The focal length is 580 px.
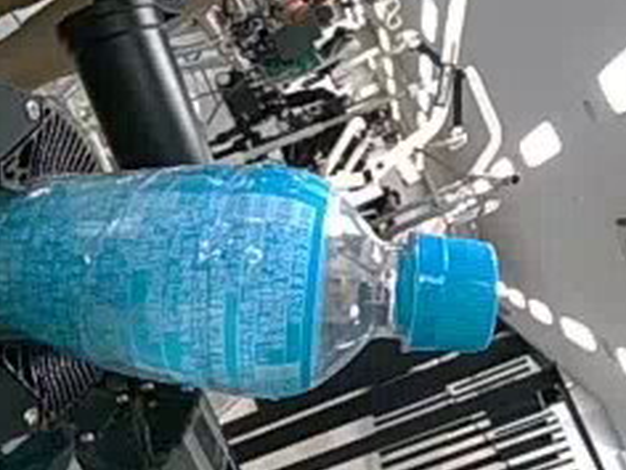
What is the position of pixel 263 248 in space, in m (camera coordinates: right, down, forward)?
(-0.010, 0.003, 0.119)

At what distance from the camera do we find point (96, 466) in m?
0.181

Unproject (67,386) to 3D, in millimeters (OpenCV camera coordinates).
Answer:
(-65, 40, 147)

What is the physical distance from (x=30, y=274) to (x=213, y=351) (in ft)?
0.159

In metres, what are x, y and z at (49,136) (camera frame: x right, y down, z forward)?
(-0.070, -0.026, 0.149)

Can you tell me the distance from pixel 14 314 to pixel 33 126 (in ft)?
0.156

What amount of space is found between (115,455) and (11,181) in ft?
0.309

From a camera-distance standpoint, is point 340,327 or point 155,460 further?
point 155,460

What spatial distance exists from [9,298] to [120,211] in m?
0.035

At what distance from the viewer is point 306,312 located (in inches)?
4.73

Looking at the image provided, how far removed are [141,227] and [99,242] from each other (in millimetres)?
11

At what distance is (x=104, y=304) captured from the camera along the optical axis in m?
0.124

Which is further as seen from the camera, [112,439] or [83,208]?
[112,439]

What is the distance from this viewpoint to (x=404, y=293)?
137 mm

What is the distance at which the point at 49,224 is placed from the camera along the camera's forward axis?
0.435 feet

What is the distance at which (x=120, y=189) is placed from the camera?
0.443 ft

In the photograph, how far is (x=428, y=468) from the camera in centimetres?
314.3

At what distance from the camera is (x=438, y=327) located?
5.38 inches

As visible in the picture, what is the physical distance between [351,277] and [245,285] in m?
0.025

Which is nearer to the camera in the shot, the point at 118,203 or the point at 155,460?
the point at 118,203

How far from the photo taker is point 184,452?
18.1cm
